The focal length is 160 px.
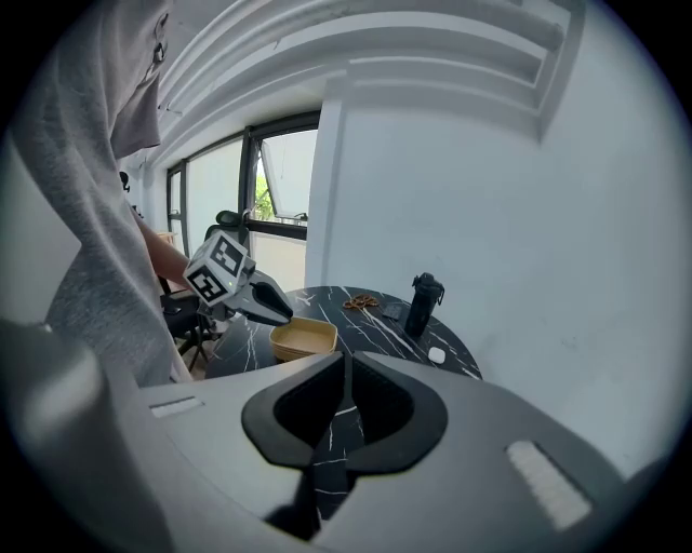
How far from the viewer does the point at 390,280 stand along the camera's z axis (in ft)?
2.589

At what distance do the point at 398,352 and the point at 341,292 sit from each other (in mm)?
407

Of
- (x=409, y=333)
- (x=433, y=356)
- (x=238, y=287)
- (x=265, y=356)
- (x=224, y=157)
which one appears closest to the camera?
(x=238, y=287)

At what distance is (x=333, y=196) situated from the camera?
0.754 m

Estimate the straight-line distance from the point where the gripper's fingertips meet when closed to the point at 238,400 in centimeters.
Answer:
7.1

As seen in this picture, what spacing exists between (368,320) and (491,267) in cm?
60.6

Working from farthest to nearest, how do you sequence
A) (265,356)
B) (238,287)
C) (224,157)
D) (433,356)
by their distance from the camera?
(224,157)
(433,356)
(265,356)
(238,287)

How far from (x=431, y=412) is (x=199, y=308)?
0.375 m

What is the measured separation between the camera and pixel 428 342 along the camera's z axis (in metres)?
0.497

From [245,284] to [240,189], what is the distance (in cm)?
151.7

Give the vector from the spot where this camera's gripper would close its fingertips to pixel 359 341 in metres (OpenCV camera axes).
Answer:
(0.047, 0.164, 0.377)

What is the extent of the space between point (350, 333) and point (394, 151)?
2.515 ft

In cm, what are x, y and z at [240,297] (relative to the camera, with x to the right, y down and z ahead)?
(-17.3, 4.1, 23.7)

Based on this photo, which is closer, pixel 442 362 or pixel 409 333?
pixel 442 362

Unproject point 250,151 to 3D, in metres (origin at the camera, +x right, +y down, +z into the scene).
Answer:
(-0.876, -1.098, 1.147)

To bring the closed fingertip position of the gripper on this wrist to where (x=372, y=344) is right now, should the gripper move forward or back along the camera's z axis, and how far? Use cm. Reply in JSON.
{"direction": "forward", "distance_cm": 37.2}

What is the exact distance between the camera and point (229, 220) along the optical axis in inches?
46.55

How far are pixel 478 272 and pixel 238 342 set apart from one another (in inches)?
37.82

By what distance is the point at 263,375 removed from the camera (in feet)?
0.213

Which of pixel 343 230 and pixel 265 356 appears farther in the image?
pixel 343 230

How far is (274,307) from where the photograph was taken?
0.307m

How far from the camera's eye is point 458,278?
0.663 metres

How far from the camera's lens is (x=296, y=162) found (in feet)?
3.824

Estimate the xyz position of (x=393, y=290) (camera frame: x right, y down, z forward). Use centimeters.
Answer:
(23.4, 8.9, 80.0)

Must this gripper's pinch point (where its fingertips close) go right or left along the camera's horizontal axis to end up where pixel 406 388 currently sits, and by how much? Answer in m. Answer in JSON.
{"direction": "right", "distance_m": 0.032}

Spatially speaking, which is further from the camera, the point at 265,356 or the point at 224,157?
the point at 224,157

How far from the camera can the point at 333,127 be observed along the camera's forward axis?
618 millimetres
